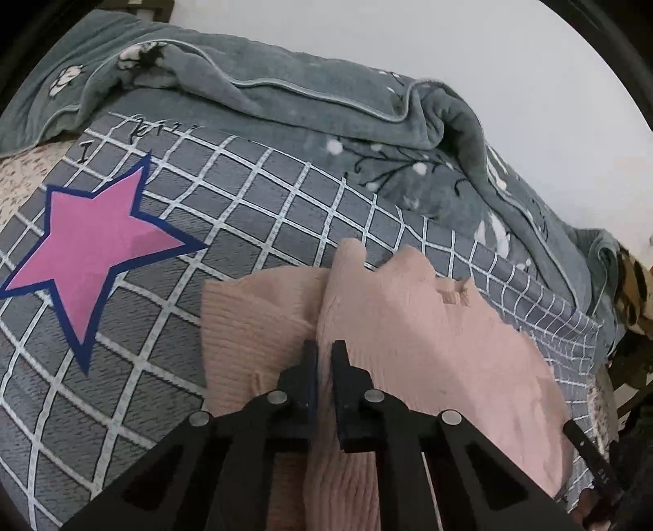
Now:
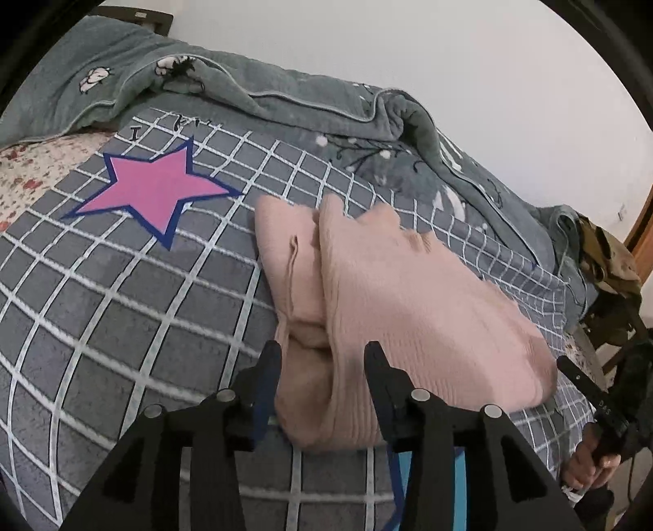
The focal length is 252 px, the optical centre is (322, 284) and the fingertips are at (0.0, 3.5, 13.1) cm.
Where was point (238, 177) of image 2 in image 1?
[201, 216]
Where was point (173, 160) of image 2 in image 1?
[120, 191]
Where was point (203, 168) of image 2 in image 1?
[154, 203]
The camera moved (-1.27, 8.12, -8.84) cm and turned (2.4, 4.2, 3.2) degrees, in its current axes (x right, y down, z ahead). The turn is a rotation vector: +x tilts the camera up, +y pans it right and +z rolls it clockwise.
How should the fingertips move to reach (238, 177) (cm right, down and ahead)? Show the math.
Match in image 1: (201, 216)
Lens distortion: significant, but it mostly cancels in the depth
With the camera's turn undone = (201, 216) rotated by (-2.4, -4.2, -3.2) degrees = (175, 232)
Parallax in x = 175 - 238 = -63 px
Pixels from centre = 175 - 322 = -147 px
Depth = (focal length × move right - pixels from centre × move ahead) / parallax = (252 × (-1.27) - (-147) × (-8.84)) / (-63) = (-320.04 - 1299.48) / (-63) = -1619.52 / (-63) = 25.7 cm
Right of the camera ≈ -9.6 cm
Down from the camera ≈ -12.1 cm
From the fingertips = (right, down, depth) - fingertips = (-9.6, -12.1, 25.7) - (0.0, 3.5, 13.1) = (-9.6, -15.6, 12.6) cm
Is that point where the fingertips would close? no
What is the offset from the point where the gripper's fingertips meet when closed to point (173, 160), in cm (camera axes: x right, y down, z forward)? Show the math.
Match in image 1: (120, 191)
Lens distortion: too large to triangulate
Depth ≈ 22.8 cm
Right of the camera ≈ -17.3 cm
Down from the camera ≈ -14.3 cm
From the fingertips = (right, down, depth) - fingertips = (-17.3, -14.3, 22.8) - (0.0, 3.5, 13.1) = (-17.3, -17.8, 9.7) cm
Is that point where the fingertips would close? no
